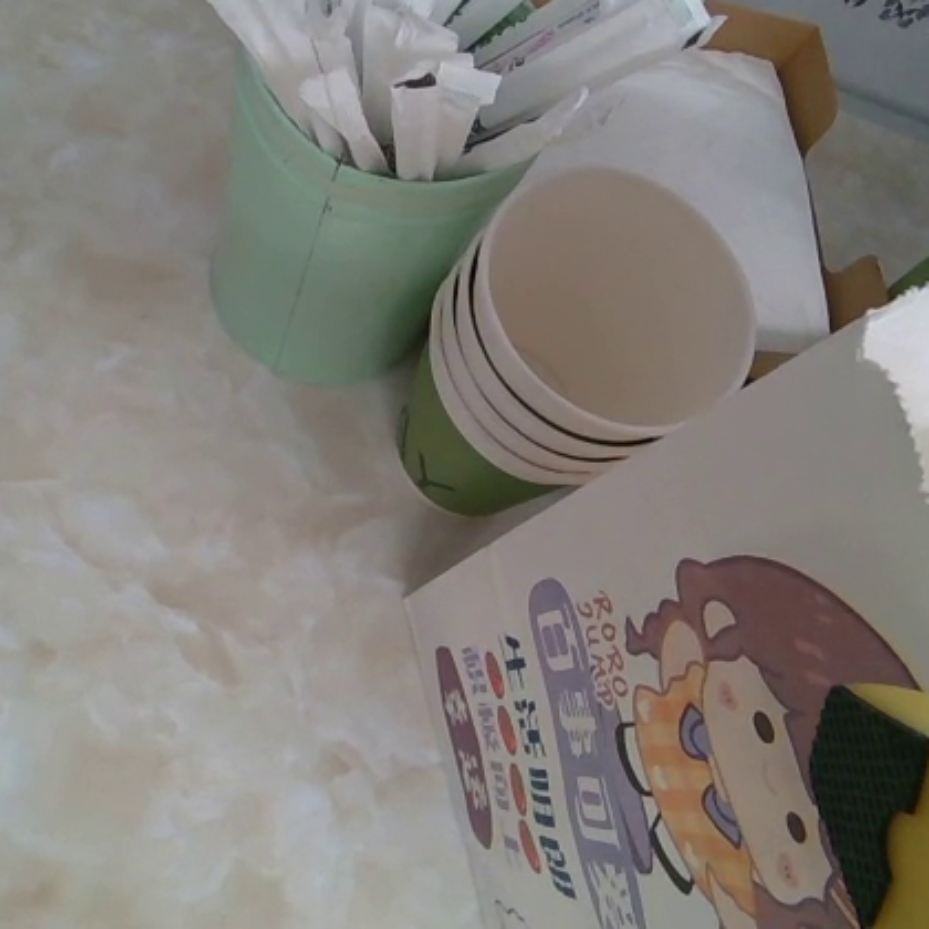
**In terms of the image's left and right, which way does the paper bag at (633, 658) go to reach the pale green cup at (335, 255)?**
Left

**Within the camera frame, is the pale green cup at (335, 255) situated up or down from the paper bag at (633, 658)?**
Up

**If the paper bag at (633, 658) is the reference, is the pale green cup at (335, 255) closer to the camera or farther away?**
Farther

